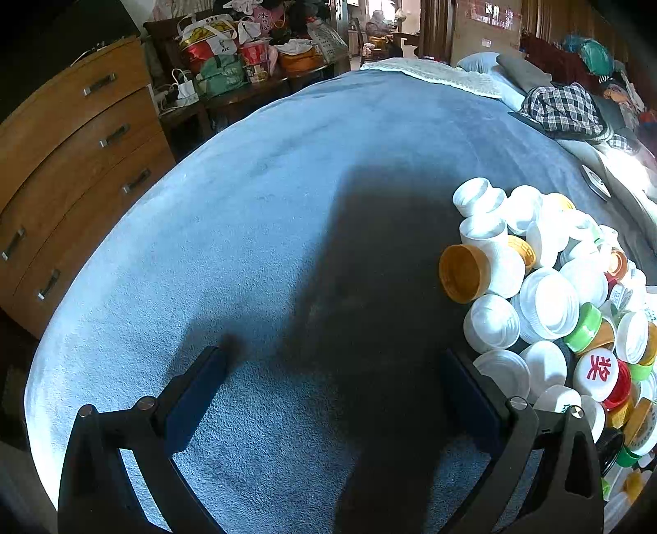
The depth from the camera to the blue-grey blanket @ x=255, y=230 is 15 cm.
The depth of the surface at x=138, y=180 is 60 cm.
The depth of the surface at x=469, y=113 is 32 cm.
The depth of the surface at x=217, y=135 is 25 cm.
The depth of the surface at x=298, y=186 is 18 cm.
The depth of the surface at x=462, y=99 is 39 cm.
